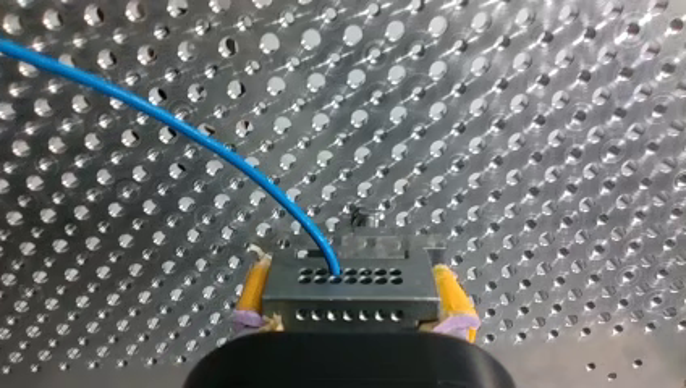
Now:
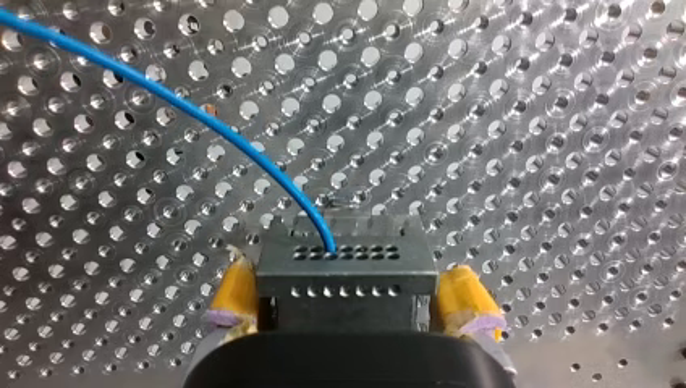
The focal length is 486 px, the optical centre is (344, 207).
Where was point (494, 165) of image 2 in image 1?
[514, 175]
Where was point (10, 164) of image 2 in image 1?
[64, 175]
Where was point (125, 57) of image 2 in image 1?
[169, 77]
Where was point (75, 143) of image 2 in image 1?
[122, 155]
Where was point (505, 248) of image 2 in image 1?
[524, 253]
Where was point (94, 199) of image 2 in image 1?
[139, 207]
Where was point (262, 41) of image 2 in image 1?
[296, 61]
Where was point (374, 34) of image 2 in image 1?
[401, 55]
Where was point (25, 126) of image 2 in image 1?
[77, 141]
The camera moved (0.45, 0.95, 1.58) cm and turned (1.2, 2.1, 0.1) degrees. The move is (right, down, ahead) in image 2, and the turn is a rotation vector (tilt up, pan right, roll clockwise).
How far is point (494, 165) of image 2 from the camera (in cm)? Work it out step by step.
Same point in image 1: (514, 175)
Lens distortion: small
With the camera's turn undone = (514, 175) rotated by (-1.2, -2.1, -0.1) degrees = (494, 185)
Shift in y = 185 - 165 = 20 px
Pixels from centre = 185 - 207 = -22 px
Depth = (focal length * move down - pixels from centre * move ahead) / shift = (486 * 0.95 - (-22) * 1.58) / 20 = (461.7 - (-34.76)) / 20 = 496.46 / 20 = 24.8 cm
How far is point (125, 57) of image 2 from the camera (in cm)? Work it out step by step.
Same point in image 1: (169, 77)
Lens distortion: small
With the camera's turn undone = (169, 77) rotated by (-1.2, -2.1, -0.1) degrees = (149, 86)
Shift in y = 86 - 57 = 29 px
Pixels from centre = 86 - 207 = -121 px
Depth = (focal length * move down - pixels from centre * move ahead) / shift = (486 * 0.95 - (-121) * 1.58) / 29 = (461.7 - (-191.18)) / 29 = 652.88 / 29 = 22.5 cm
